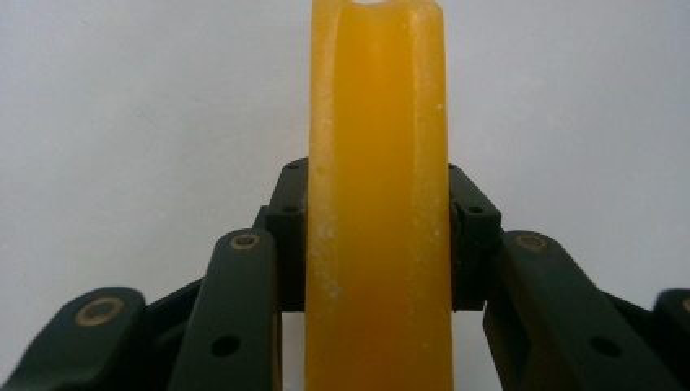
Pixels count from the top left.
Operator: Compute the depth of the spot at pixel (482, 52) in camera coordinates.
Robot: 15.3 cm
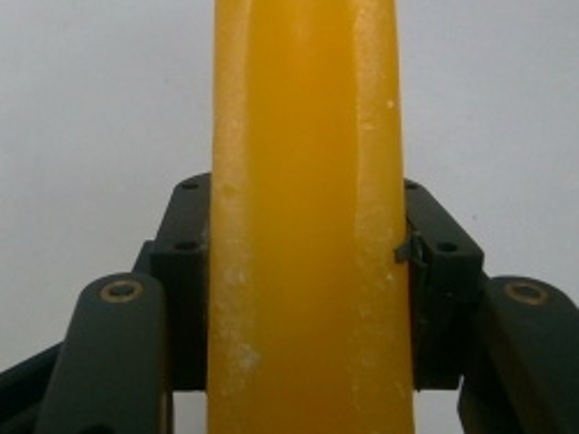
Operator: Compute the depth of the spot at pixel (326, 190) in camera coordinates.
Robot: 8.5 cm
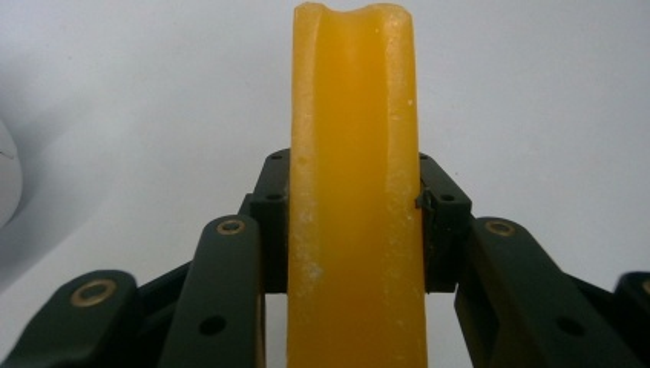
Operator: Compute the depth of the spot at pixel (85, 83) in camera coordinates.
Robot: 19.8 cm
